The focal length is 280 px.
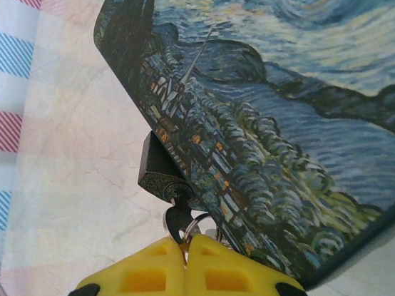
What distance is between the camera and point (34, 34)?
64.3 centimetres

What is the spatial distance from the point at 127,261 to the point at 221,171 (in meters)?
0.04

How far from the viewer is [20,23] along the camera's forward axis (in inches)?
24.45

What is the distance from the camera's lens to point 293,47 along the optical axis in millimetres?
75

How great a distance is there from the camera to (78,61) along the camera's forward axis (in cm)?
39.0

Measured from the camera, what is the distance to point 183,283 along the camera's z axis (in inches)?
2.50

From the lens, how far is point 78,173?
1.102ft

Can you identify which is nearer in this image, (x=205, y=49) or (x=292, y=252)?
(x=292, y=252)

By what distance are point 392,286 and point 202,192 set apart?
0.09 meters

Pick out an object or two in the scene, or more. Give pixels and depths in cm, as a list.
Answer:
- key [179, 211]: 10.7 cm
- padlock [158, 172]: 11.0 cm

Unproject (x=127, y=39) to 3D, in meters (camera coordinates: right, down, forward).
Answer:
(-0.034, -0.053, 0.134)

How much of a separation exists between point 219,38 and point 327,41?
3.5cm

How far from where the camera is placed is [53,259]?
0.35 metres

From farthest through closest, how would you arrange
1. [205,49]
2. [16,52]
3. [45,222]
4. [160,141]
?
[16,52], [45,222], [160,141], [205,49]

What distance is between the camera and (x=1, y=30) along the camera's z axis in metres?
0.59

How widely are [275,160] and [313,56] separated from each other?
0.091 ft

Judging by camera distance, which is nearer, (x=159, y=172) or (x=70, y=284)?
(x=159, y=172)

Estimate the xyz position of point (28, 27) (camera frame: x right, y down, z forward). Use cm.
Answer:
(-39.9, -28.4, 63.2)
